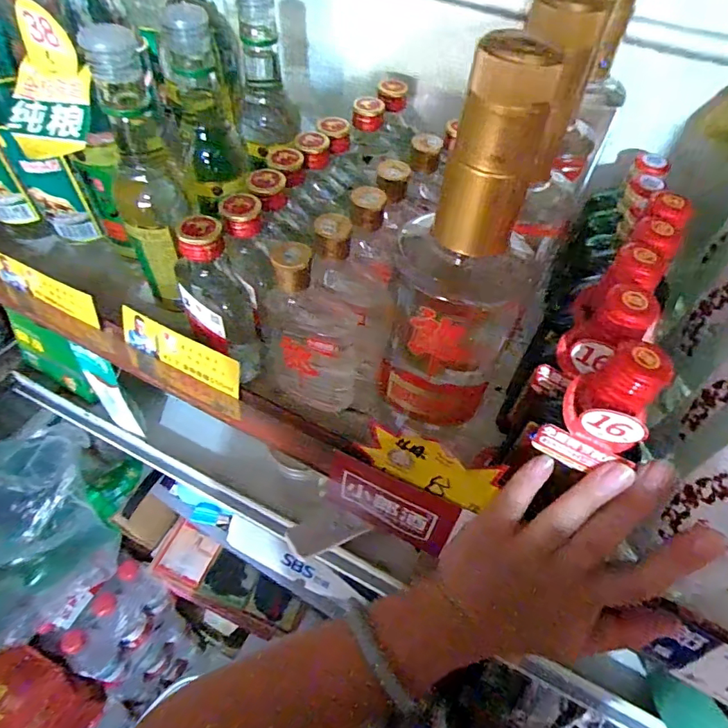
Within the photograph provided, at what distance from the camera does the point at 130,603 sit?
32.81 inches

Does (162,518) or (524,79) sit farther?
(162,518)

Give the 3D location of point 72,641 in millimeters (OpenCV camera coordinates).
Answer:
(-459, 437, 751)

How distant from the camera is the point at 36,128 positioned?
0.326m

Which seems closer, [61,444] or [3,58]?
[3,58]

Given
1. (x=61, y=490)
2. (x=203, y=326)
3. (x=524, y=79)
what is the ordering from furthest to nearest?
1. (x=61, y=490)
2. (x=203, y=326)
3. (x=524, y=79)

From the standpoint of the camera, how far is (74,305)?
388 millimetres

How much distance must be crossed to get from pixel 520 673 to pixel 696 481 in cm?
46.3

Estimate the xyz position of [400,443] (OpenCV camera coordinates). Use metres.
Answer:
(0.024, 0.052, 0.309)

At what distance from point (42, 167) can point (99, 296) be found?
132 mm

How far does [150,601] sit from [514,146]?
38.45 inches

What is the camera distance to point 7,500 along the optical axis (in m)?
0.640

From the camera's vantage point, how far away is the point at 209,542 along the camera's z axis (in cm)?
88.8

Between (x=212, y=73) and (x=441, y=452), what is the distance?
1.005 ft

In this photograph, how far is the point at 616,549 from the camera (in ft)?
0.878

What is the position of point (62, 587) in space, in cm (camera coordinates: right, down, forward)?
(-48.6, 36.0, 77.0)

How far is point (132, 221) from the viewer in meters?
0.346

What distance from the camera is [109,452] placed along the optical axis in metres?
0.827

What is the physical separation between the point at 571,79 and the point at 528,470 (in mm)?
199

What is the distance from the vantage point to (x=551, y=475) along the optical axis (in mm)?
273

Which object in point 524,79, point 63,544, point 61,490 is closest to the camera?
point 524,79

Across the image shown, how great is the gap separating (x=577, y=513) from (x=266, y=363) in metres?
0.239

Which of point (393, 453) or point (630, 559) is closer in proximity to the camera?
point (630, 559)
